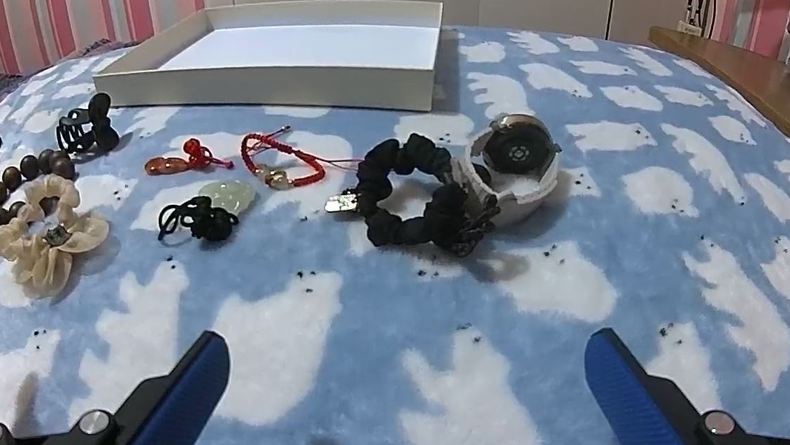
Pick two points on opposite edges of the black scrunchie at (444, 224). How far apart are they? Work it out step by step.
True span ≈ 5.2 cm
Edge pixels: (372, 244), (451, 174)
Span in the image = √((451 − 372)² + (244 − 174)²) = 106 px
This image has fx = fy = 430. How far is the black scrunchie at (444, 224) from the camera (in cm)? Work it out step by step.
Depth = focal length × true span / span in the image = 430 × 5.2 / 106 = 21.1 cm
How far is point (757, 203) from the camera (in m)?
0.24
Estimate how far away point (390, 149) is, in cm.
23.1
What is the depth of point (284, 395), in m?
0.15
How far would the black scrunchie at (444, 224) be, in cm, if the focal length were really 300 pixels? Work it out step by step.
Depth = focal length × true span / span in the image = 300 × 5.2 / 106 = 14.7 cm
